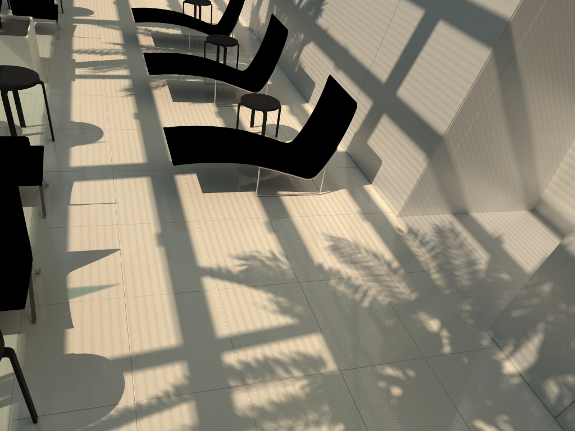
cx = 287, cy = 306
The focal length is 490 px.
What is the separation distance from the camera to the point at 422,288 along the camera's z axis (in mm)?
5065

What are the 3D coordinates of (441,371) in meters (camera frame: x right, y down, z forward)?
(1.33, 0.56, 4.25)

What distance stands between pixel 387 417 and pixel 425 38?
4556 mm

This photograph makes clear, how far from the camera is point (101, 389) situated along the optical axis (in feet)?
11.9

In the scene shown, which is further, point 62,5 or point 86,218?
point 62,5

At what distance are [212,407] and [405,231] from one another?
3356 millimetres

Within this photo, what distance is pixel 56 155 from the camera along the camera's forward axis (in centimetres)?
594

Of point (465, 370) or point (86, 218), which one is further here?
point (86, 218)

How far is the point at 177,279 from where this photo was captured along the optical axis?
4621 millimetres

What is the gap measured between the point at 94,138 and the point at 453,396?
541cm

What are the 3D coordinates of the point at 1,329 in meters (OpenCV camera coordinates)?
(-2.28, 0.18, 3.90)

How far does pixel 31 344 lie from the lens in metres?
3.83

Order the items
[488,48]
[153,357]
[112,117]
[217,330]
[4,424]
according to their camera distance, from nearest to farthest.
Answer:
[4,424] < [153,357] < [217,330] < [488,48] < [112,117]

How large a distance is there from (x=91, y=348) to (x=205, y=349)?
888 millimetres

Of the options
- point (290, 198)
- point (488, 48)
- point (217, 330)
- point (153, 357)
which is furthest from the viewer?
point (290, 198)

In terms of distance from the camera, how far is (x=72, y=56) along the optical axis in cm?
836

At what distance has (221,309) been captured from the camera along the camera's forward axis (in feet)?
14.5

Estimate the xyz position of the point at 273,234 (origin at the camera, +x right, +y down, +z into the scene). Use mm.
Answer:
(-157, -795, 5384)

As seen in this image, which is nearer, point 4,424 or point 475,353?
point 4,424

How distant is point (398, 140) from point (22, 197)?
4397mm

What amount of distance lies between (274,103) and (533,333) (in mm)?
4583

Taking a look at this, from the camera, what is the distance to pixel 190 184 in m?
5.90

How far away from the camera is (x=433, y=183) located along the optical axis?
584cm
